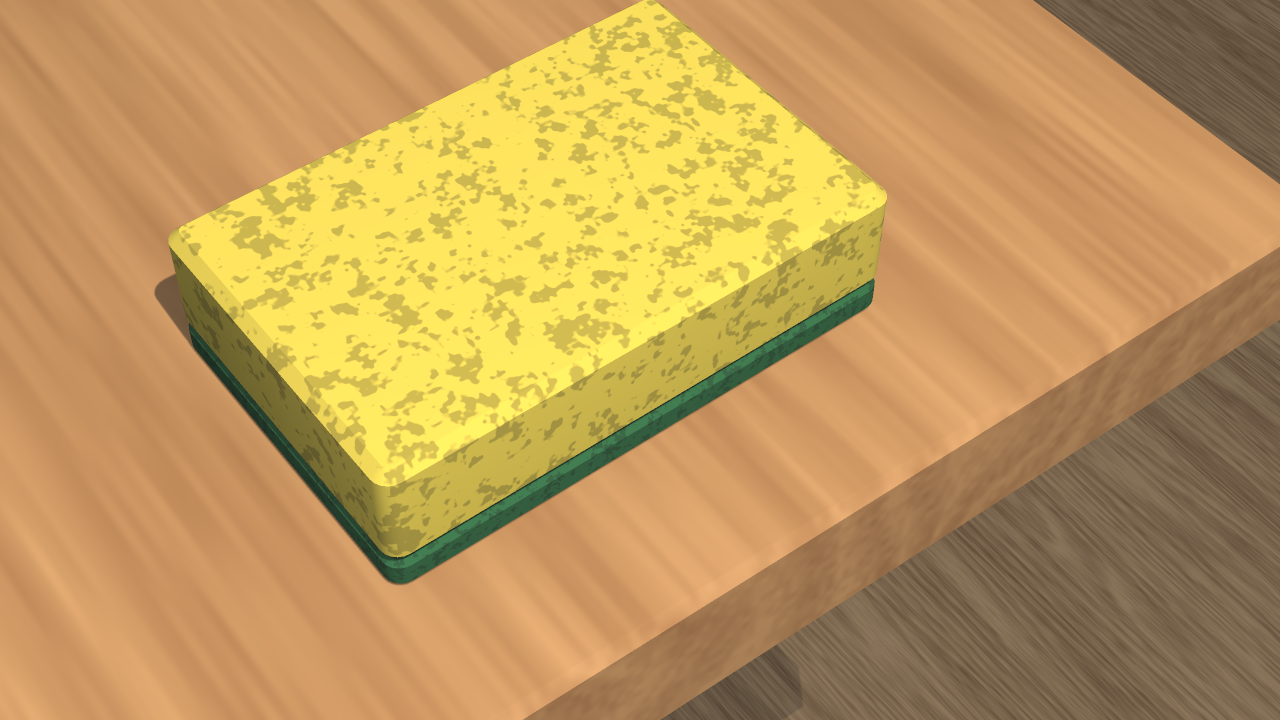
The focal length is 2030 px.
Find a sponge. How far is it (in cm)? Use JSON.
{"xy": [526, 280], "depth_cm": 31.8}
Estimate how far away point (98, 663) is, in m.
0.304
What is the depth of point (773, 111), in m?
0.344
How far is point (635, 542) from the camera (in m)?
0.320
